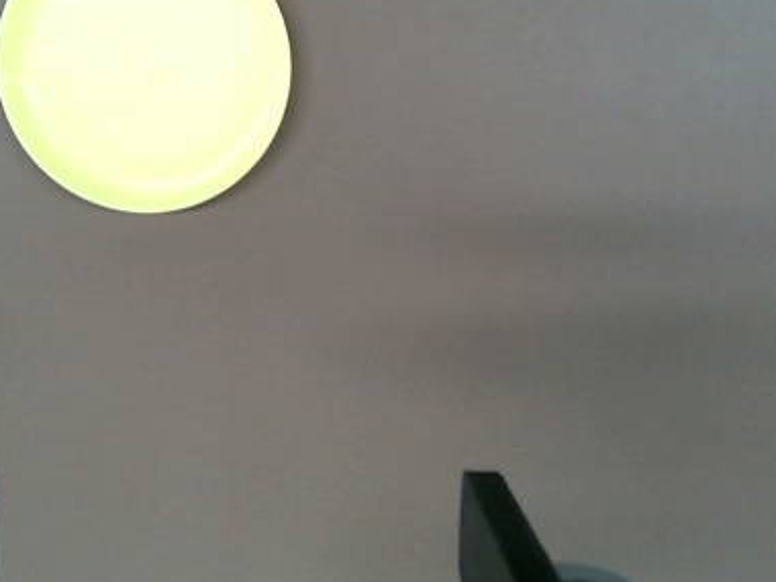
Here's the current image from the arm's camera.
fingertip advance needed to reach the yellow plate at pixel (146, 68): 14 in
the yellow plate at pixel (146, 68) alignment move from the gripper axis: left: 3 in; up: 4 in
